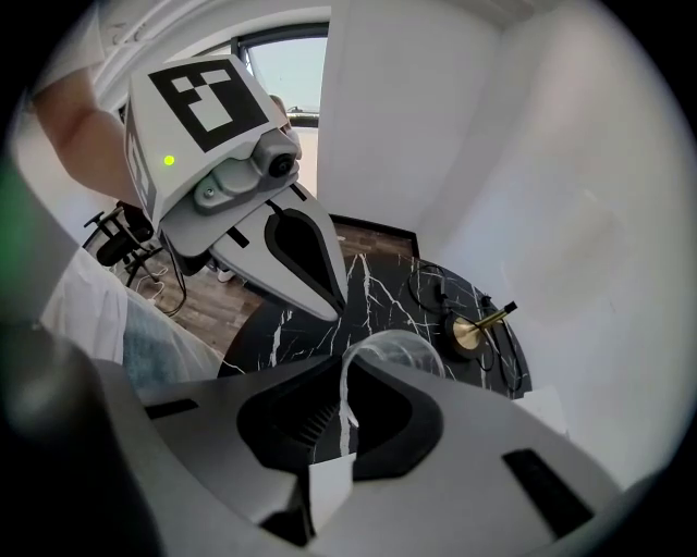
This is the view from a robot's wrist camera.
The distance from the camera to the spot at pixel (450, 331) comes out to 0.342 meters.
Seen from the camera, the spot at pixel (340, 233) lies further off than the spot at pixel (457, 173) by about 0.665 meters.
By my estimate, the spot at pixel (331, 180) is 1.360 meters from the camera.
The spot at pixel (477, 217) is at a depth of 0.757 meters.
